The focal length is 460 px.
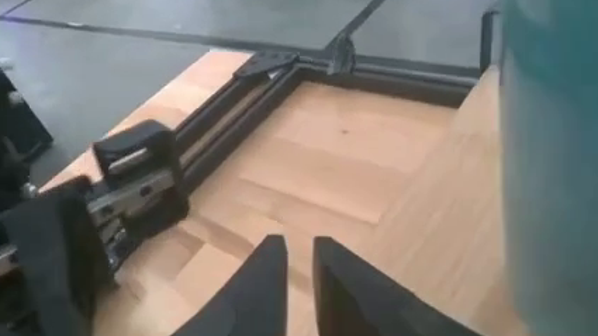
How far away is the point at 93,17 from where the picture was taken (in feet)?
10.743

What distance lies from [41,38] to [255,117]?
132.09 inches

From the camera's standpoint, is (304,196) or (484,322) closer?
(484,322)

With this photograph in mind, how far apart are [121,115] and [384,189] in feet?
6.484

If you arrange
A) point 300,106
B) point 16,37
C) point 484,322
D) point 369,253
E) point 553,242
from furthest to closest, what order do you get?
1. point 16,37
2. point 300,106
3. point 369,253
4. point 484,322
5. point 553,242

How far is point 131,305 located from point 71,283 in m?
0.234

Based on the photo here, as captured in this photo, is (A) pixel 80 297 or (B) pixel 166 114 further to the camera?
(B) pixel 166 114

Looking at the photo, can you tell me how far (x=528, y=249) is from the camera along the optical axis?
0.111m

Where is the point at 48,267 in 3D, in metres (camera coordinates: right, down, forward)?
(-0.092, 0.037, 0.160)

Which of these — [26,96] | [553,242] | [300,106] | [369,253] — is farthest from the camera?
[26,96]

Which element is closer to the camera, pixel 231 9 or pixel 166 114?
pixel 166 114

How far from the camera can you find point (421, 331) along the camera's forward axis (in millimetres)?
64

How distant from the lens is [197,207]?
1.463 ft

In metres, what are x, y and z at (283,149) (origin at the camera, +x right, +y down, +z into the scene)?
(-0.017, -0.019, 0.482)

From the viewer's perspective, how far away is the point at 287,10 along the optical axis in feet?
8.643

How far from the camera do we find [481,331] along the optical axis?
0.491ft

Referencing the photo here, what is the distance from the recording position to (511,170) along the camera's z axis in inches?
4.11

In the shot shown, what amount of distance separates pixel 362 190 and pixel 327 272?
32.4 centimetres

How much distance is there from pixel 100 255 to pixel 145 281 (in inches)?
8.39

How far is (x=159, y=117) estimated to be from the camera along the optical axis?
566mm

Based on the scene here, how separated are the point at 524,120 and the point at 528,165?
0.39 inches

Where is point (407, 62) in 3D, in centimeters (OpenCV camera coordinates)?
(46.1, -45.2, 201.0)

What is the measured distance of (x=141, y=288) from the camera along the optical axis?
1.264 ft
